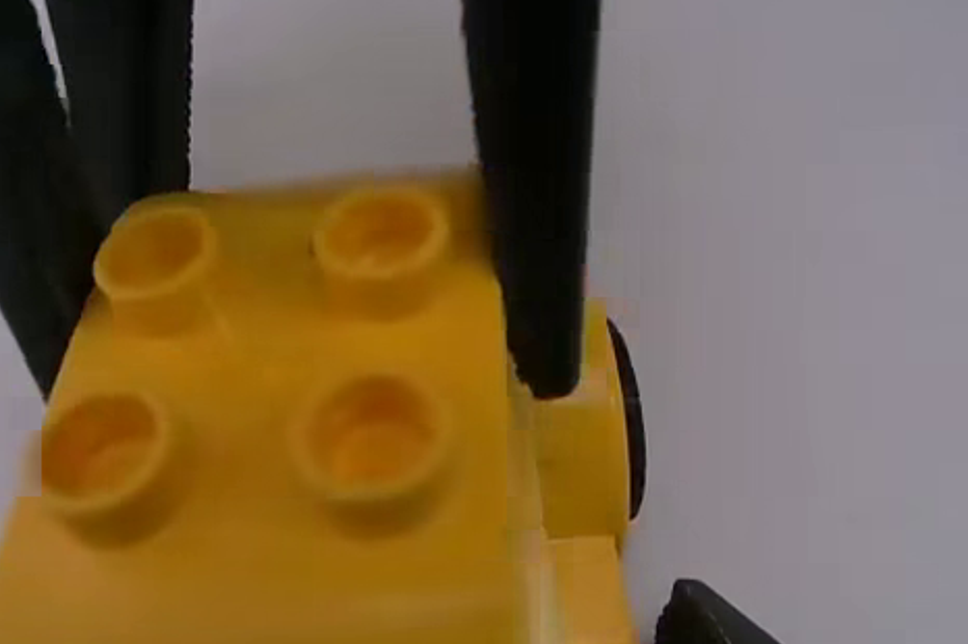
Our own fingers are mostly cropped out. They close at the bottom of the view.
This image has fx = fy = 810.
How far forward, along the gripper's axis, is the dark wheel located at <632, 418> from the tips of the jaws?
0.013m
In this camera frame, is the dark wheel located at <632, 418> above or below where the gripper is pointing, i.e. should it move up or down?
Up
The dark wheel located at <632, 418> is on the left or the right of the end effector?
Right
